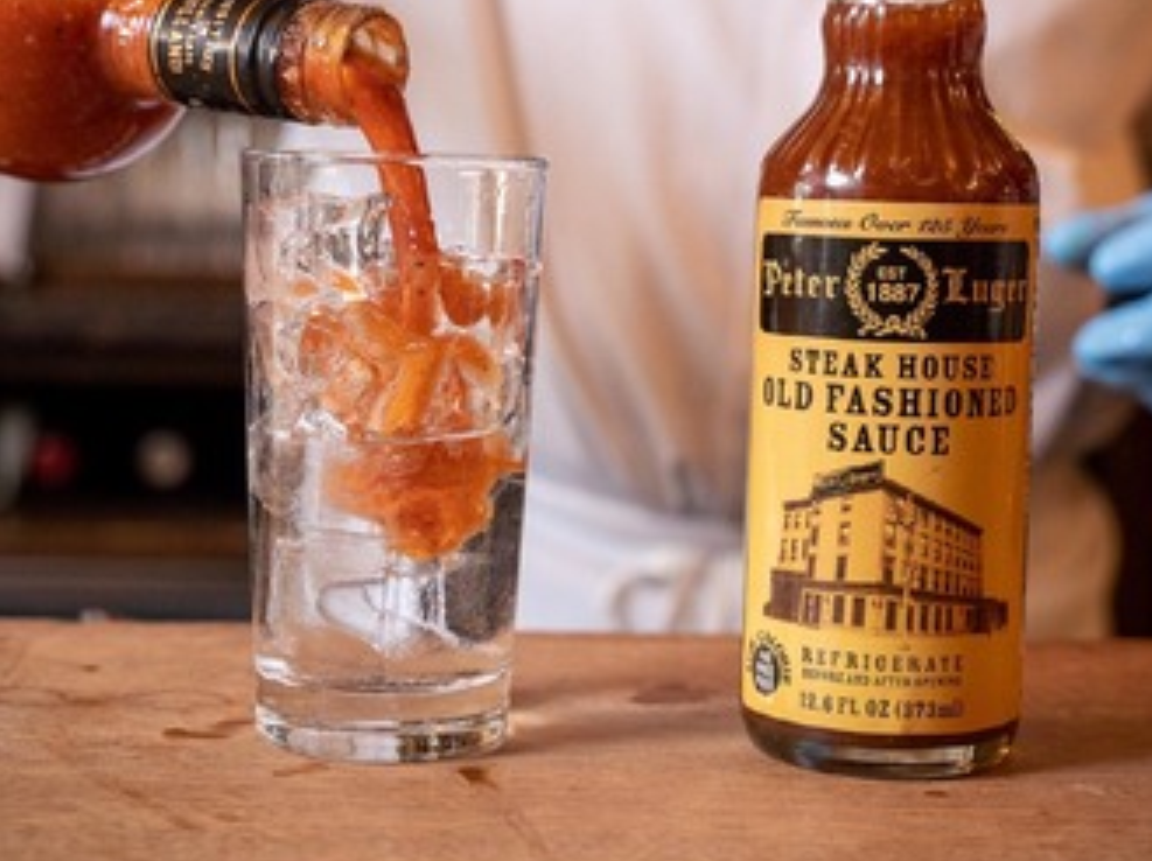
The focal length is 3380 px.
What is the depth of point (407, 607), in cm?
80.1
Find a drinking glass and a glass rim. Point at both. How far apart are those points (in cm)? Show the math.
Drinking glass: at (390, 446), depth: about 78.2 cm
Glass rim: at (390, 159), depth: about 76.7 cm
Gap in the image plane: about 6.6 cm
Depth gap = 78.2 - 76.7 = 1.5 cm
Straight-line distance = sqrt(gap in the image plane^2 + depth gap^2) = sqrt(6.6^2 + 1.5^2) = 6.8 cm
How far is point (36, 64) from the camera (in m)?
0.809
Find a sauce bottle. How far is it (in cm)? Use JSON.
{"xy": [891, 351], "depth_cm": 75.6}
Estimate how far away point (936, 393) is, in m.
0.757
